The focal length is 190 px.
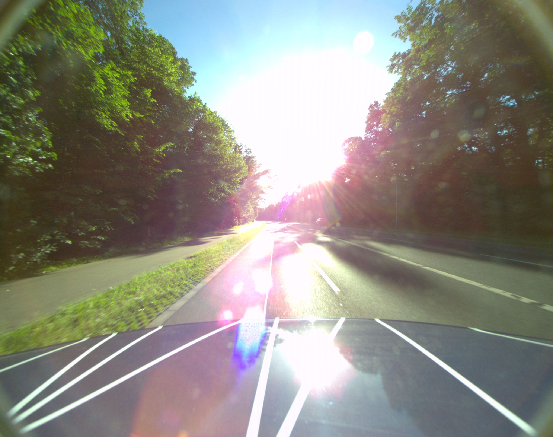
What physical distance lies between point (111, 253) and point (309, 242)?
1069 cm

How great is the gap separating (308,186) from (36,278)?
77.6 meters

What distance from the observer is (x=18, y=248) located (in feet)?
17.4

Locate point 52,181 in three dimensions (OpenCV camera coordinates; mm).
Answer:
(-8799, -1510, 7595)

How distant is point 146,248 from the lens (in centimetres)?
1104

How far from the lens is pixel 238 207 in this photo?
31.4m

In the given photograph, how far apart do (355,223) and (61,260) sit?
3861cm

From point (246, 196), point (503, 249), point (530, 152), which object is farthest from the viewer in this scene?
point (246, 196)

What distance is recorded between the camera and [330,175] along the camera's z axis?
174 ft

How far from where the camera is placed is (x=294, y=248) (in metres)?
10.7

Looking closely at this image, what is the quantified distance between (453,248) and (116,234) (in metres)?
17.3

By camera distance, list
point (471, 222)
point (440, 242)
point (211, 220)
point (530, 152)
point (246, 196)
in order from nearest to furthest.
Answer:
point (440, 242) < point (530, 152) < point (471, 222) < point (211, 220) < point (246, 196)

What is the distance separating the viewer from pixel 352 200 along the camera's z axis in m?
33.0

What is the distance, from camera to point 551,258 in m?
6.49

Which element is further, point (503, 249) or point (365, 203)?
point (365, 203)

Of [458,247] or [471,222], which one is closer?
[458,247]

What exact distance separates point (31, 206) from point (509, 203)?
79.7 feet

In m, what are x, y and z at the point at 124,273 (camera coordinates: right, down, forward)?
(-5.02, 1.73, 6.38)

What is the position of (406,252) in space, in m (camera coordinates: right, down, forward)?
(5.66, 1.38, 8.54)

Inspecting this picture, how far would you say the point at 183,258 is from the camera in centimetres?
876

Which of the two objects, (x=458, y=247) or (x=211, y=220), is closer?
(x=458, y=247)

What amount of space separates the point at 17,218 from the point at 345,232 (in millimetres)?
20526

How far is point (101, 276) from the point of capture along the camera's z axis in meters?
5.97
